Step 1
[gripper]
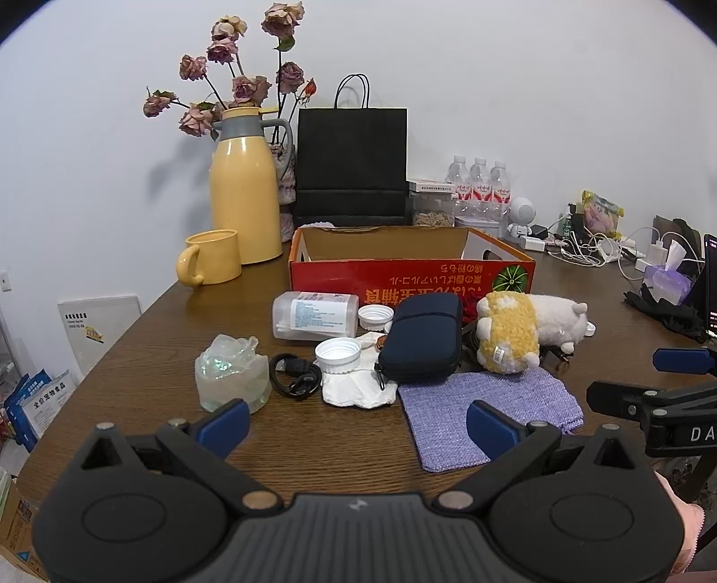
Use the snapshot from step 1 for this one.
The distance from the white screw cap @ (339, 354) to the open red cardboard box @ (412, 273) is 158mm.
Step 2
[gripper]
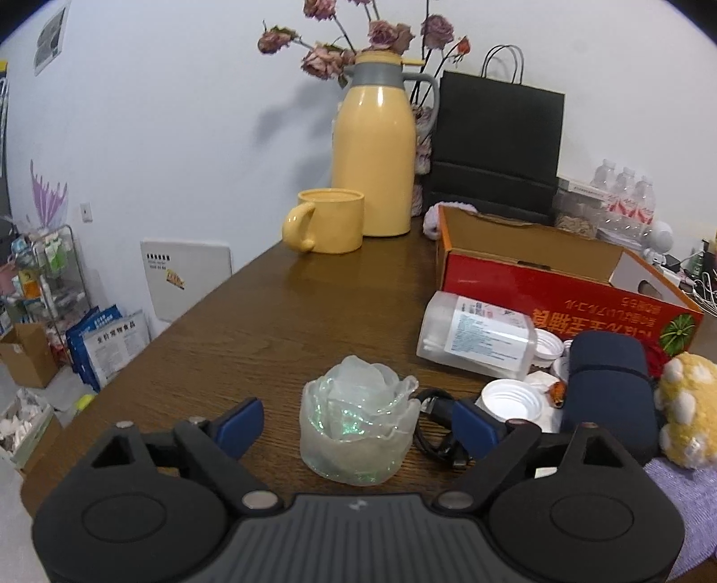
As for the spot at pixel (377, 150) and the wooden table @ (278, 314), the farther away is the spot at pixel (377, 150).
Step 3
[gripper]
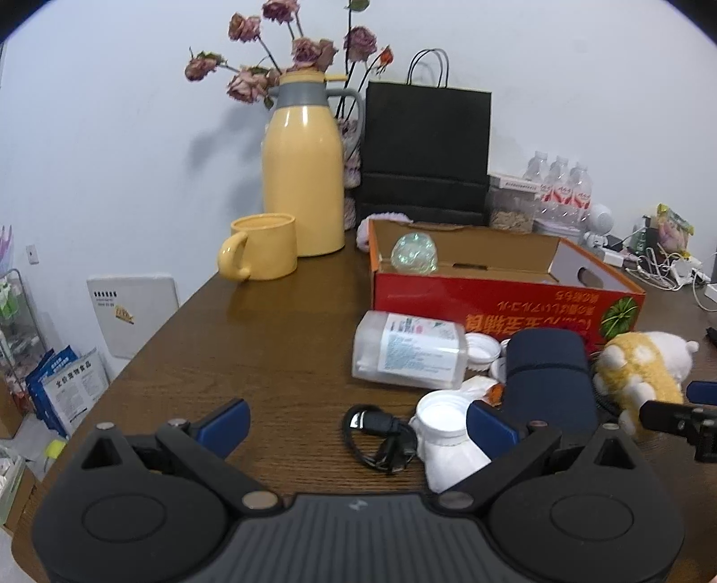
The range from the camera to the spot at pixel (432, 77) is 582mm.
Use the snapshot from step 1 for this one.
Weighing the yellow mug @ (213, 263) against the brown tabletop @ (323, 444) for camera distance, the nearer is the brown tabletop.
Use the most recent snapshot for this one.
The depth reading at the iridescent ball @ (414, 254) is 413mm.
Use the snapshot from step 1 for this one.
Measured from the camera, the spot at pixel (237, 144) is 519mm away.
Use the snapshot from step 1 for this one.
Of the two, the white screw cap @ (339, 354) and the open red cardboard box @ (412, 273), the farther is the open red cardboard box.
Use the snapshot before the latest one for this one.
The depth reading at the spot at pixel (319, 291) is 349mm.
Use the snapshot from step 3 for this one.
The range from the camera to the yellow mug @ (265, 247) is 421mm.
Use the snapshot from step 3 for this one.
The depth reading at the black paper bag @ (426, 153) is 581mm.
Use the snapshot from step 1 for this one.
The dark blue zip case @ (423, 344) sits 273mm from the camera.
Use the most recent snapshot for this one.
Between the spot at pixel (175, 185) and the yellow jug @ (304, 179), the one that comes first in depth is the yellow jug @ (304, 179).
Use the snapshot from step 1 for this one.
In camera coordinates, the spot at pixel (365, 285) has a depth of 389mm.
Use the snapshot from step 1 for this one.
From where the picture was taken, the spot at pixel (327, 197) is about 720mm away.
